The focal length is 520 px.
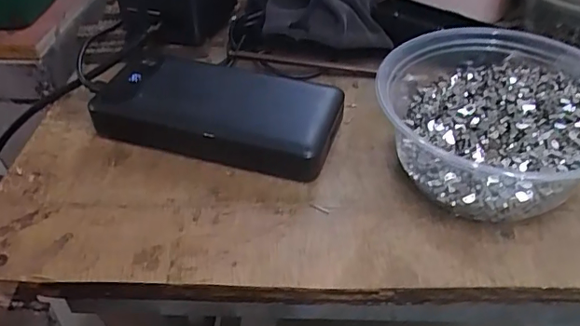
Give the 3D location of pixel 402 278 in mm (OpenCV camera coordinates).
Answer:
(56, 58, 262)

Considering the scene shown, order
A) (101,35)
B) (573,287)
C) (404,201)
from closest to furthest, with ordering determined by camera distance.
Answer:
(573,287), (404,201), (101,35)

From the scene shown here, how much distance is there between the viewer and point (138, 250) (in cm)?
27.9

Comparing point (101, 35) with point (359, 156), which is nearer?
point (359, 156)

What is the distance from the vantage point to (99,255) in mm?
274

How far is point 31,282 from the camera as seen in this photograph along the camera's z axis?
0.266 meters

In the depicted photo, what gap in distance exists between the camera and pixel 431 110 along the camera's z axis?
32.0 cm

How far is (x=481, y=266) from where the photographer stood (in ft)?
0.877

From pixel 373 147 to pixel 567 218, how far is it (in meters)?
0.120

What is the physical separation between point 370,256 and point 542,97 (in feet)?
0.452

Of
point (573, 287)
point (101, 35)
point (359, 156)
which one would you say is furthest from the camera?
point (101, 35)

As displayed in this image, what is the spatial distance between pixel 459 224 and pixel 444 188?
0.024 m

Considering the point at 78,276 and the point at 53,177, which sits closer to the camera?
the point at 78,276

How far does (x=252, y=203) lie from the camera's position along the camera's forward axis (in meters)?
0.304

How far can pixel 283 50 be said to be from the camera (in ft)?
1.282

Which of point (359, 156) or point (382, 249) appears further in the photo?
point (359, 156)

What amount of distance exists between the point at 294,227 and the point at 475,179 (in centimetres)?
10.0

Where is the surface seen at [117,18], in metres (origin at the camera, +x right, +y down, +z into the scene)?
(-0.148, -0.124, 0.449)

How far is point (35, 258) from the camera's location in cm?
27.6

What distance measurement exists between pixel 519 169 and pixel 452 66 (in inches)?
3.56

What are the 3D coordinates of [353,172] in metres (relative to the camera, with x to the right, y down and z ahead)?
(0.039, 0.006, 0.323)

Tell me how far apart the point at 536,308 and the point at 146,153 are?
0.841 feet

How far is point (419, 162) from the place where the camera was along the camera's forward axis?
298mm
